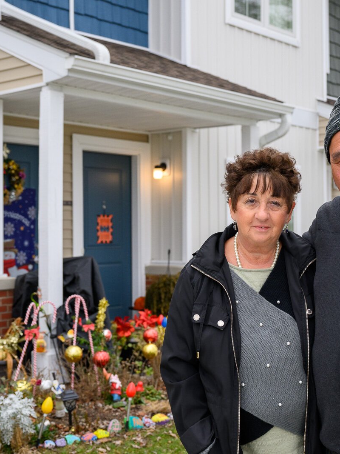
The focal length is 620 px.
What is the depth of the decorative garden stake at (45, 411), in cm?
396.9
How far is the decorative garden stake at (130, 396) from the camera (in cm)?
434.4
